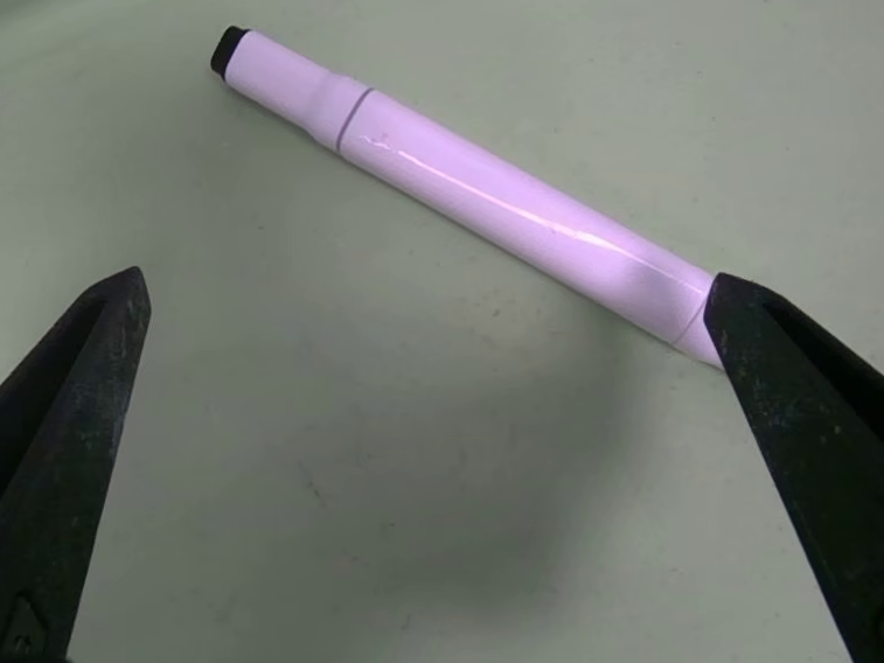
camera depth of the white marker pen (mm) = 150
